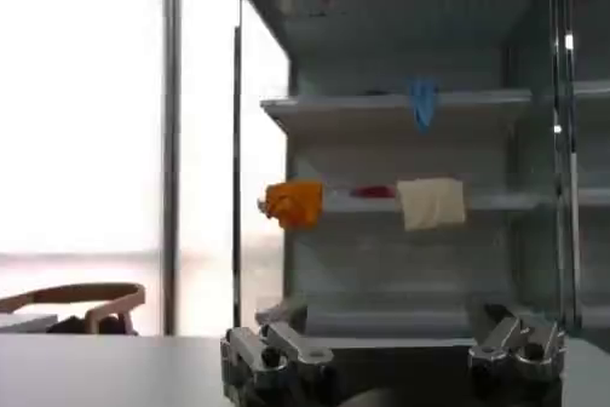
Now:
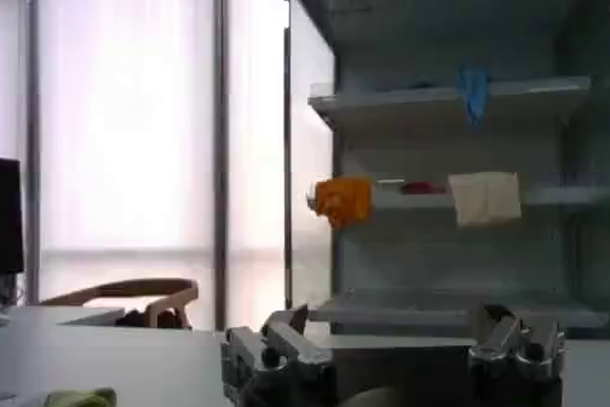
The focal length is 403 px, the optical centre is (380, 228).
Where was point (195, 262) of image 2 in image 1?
[142, 265]
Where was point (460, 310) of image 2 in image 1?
[408, 312]
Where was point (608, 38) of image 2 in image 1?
[546, 54]
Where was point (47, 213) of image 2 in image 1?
out of view
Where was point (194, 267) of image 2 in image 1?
[140, 270]
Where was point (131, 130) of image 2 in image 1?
[72, 126]
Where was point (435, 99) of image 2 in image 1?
[385, 106]
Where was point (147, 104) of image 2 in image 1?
[90, 100]
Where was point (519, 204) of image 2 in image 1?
[464, 209]
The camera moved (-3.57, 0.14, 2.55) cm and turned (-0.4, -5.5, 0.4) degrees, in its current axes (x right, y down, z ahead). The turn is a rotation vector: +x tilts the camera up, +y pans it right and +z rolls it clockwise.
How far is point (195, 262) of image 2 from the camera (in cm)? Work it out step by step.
Same point in image 1: (142, 265)
Lens distortion: small
With the camera's turn undone = (142, 265) rotated by (0.4, 5.5, -0.4) degrees = (192, 262)
Disparity in x = 192 − 195 = -3 px, too small to triangulate
Depth by eye ≈ 208.4 cm
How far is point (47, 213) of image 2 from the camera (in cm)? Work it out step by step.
Same point in image 1: out of view, so can't triangulate
Depth by eye ≈ 228.5 cm
